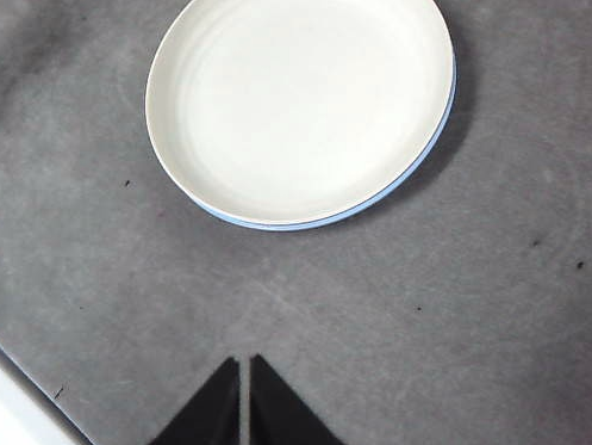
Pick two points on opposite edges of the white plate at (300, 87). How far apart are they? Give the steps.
True size ≈ 20.5 cm
Opposite edges: (145, 96), (453, 96)
Apparent size = 453 - 145 = 308 px
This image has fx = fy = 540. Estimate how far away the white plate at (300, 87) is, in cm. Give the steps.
Distance = focal length * true size / apparent size = 540 * 20.5 / 308 = 35.9 cm
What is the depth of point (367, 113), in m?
0.35
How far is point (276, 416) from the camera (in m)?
0.09
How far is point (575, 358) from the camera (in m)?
0.28
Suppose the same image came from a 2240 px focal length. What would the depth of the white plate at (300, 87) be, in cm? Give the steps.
Distance = focal length * true size / apparent size = 2240 * 20.5 / 308 = 149.1 cm
